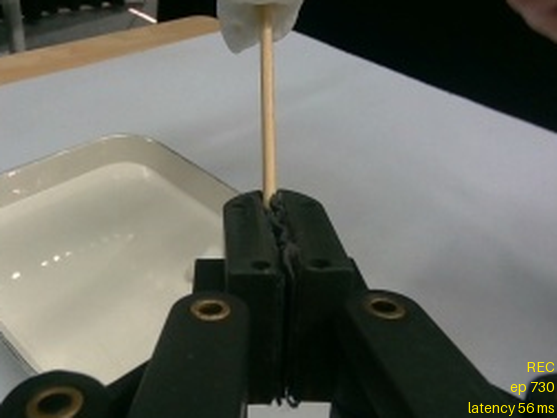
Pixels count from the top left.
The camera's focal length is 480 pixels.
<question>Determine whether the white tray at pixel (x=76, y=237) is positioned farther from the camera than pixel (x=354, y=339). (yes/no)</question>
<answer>yes</answer>
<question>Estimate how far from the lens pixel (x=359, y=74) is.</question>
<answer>51.9 cm</answer>
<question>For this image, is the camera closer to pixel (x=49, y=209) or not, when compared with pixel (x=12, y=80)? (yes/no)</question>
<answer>yes</answer>
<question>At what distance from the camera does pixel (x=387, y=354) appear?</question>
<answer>6.5 cm</answer>
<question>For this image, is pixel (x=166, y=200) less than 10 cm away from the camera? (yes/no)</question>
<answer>no</answer>
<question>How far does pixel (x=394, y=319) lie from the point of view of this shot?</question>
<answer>7.4 cm</answer>
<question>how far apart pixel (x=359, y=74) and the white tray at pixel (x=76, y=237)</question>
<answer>36.5 cm</answer>
